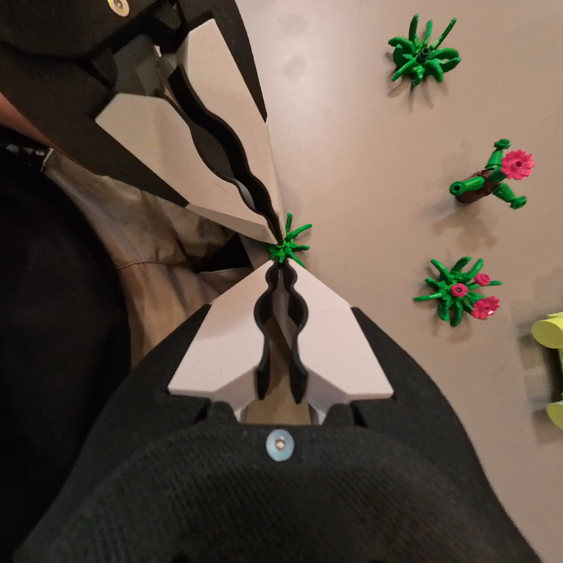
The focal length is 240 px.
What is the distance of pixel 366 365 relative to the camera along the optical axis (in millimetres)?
71

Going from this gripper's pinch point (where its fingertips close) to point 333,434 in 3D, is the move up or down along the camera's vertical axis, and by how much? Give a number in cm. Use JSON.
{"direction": "down", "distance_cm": 4.8}

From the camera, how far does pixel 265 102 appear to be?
0.166m

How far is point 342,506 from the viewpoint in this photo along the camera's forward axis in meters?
0.042

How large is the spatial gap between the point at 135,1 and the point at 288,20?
139 millimetres

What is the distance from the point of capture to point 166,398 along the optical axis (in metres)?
0.063

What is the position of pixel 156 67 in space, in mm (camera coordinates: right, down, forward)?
(-53, -92, 101)

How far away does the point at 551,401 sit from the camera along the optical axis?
0.150 metres

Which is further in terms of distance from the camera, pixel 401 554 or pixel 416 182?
pixel 416 182

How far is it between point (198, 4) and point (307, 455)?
0.490 ft

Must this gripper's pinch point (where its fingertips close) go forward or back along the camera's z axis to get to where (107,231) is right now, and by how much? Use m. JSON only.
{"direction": "forward", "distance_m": 0.051}

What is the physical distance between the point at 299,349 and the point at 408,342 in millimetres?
115

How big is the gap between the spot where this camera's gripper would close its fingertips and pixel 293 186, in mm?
54

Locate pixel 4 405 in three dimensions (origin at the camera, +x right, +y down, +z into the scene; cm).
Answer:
(-14.3, 6.4, 12.2)

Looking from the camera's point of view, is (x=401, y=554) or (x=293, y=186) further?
(x=293, y=186)

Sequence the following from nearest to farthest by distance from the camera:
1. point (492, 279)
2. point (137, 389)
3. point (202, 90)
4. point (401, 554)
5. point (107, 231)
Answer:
point (401, 554) → point (137, 389) → point (202, 90) → point (492, 279) → point (107, 231)

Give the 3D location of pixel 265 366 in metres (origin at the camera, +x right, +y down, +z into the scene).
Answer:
(-0.005, 0.026, 0.073)

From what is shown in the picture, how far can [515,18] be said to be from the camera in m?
0.153

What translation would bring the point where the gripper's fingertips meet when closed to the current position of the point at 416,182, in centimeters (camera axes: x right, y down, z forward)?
(9.1, -5.2, 0.5)

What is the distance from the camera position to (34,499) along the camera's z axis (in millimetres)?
124

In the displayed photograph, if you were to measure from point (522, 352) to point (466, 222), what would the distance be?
0.296 ft

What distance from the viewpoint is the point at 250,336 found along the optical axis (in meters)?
0.081

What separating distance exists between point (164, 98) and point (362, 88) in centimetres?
13.7

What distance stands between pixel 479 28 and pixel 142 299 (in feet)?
1.026

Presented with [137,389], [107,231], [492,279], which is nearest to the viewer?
[137,389]

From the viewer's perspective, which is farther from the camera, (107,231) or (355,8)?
(107,231)

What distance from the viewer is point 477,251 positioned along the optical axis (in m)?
0.154
